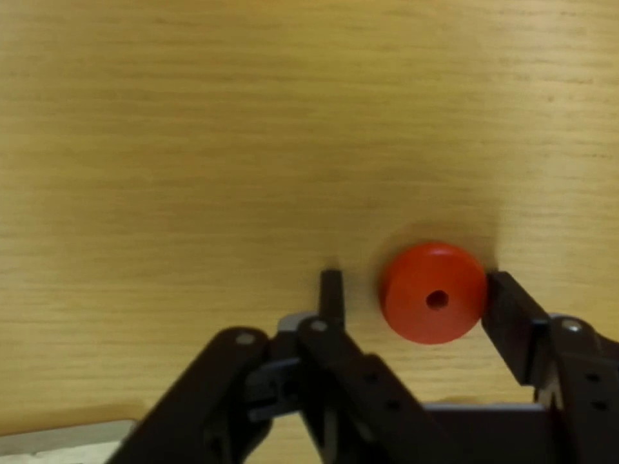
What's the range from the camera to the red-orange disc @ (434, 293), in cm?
The depth of the red-orange disc @ (434, 293) is 16.3 centimetres.

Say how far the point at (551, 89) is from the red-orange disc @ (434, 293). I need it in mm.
The direct distance between the point at (551, 89) and the red-orange disc @ (434, 293) works out to 76 millimetres.

